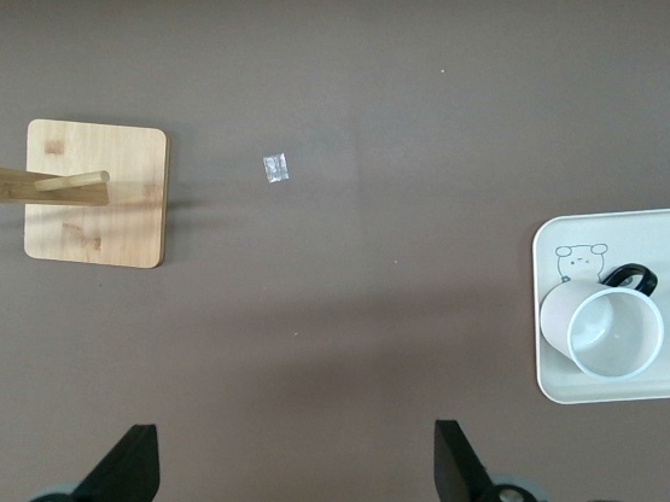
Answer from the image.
Input: The cup at (603, 330) is less than 100 cm from camera, true?
a. Yes
b. No
Output: a.
Input: How far apart are the point at (336, 221) and the cup at (603, 330) in real space, point to point?
a. 23.7 cm
b. 33.6 cm
c. 47.6 cm
Output: b.
Input: What's the depth of the point at (277, 418) in this frame?
a. 95.3 cm
b. 162.7 cm
c. 55.8 cm
d. 32.7 cm
Output: c.
Input: Can you tell how far the point at (640, 226) is from the camera?
a. 53.4 cm
b. 103.1 cm
Output: a.
Input: Tell me the distance between the camera and the point at (336, 221).
a. 54.0 cm
b. 26.8 cm
Output: a.
Input: depth of the point at (198, 111)
a. 114.6 cm
b. 53.3 cm
Output: b.
